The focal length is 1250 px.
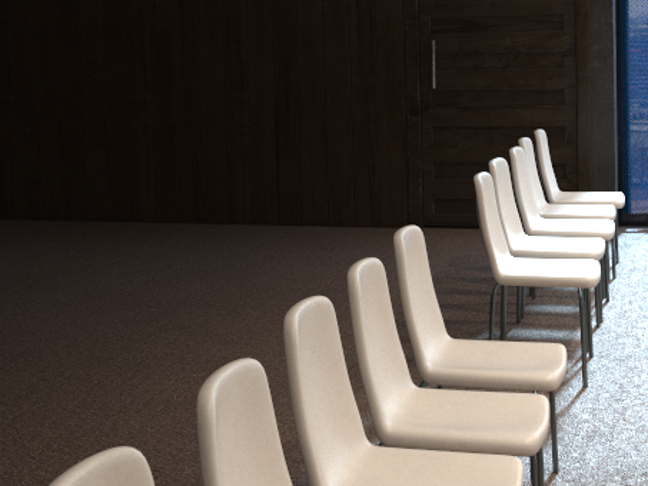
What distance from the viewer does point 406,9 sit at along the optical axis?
9.61 metres

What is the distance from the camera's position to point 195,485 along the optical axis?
14.8 feet

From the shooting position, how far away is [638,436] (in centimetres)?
491

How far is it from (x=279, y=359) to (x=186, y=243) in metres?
3.47

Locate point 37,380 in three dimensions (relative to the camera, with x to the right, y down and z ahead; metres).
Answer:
(-1.32, 0.63, 5.86)

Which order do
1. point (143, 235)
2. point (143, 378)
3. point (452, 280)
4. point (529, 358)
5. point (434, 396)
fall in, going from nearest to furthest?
1. point (434, 396)
2. point (529, 358)
3. point (143, 378)
4. point (452, 280)
5. point (143, 235)

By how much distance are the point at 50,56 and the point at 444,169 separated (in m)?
3.50

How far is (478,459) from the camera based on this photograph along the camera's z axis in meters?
3.30

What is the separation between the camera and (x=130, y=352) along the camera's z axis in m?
6.33

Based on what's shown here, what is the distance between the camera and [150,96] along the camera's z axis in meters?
10.3

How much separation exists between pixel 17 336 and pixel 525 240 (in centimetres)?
271

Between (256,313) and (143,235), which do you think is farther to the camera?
(143,235)

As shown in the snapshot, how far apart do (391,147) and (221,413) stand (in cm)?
739

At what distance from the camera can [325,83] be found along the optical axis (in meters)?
9.90

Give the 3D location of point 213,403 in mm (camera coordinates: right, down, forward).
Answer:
(-211, 304, 2443)

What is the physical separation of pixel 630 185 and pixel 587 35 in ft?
3.96

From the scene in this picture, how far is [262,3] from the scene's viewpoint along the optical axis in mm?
9928

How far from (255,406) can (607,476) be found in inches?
85.4

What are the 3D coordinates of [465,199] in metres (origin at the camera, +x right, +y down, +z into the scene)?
(1.10, -0.35, 9.80)

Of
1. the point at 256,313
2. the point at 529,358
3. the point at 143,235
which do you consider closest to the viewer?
the point at 529,358

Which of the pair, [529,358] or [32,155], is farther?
[32,155]

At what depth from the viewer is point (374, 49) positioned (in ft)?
31.9
